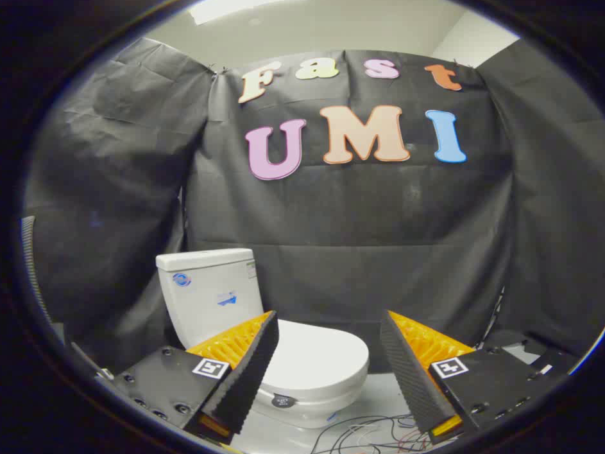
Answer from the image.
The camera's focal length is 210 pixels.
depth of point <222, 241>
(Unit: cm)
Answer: About 96.4cm from the camera.
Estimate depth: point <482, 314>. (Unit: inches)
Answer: 26.6in.
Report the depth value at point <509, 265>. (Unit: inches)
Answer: 25.1in or so.
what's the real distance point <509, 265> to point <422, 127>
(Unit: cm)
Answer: ~88.9cm
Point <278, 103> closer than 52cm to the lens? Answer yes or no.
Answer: No.
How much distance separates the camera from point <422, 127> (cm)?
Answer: Looks like 71.4cm.
